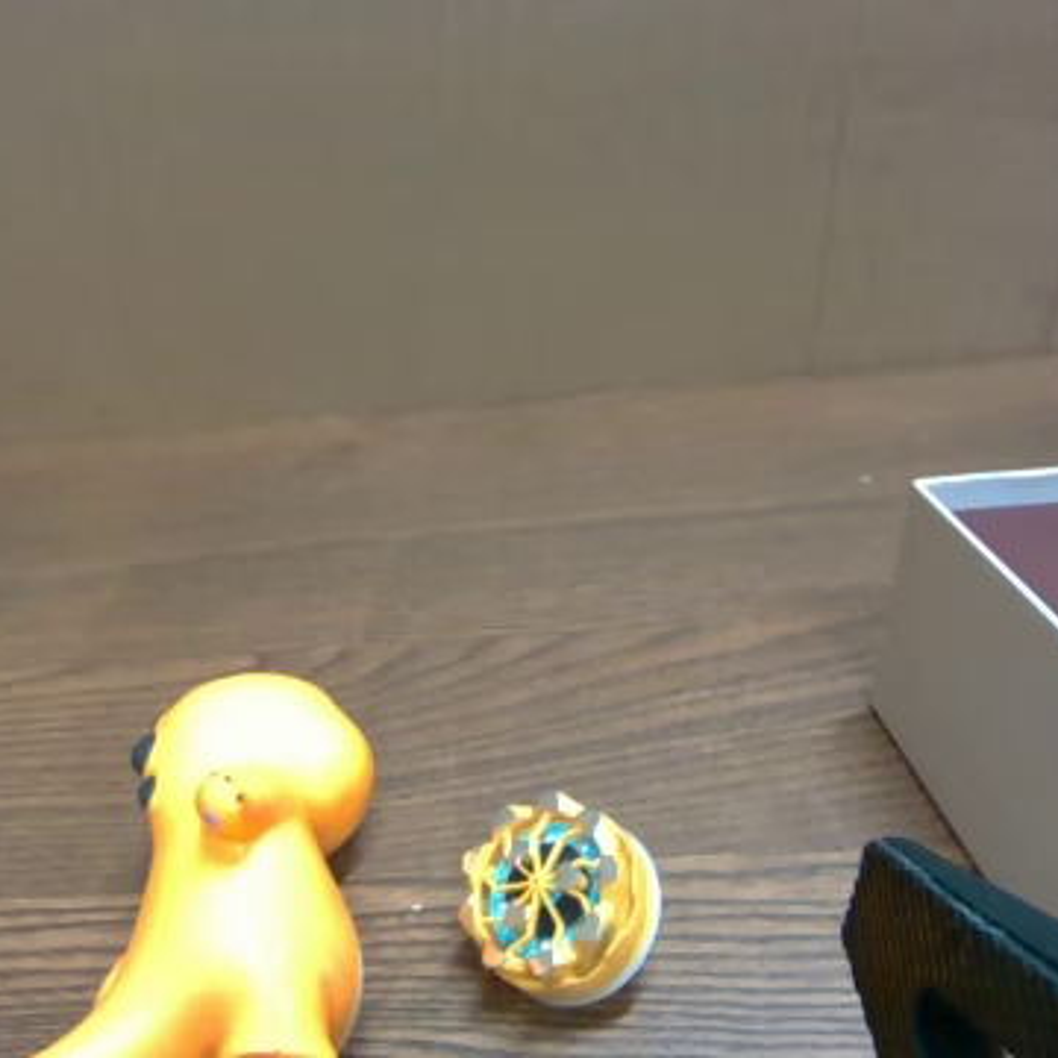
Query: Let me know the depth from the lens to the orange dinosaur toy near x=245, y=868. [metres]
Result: 0.225 meters
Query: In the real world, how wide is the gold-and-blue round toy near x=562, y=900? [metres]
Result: 0.050 meters
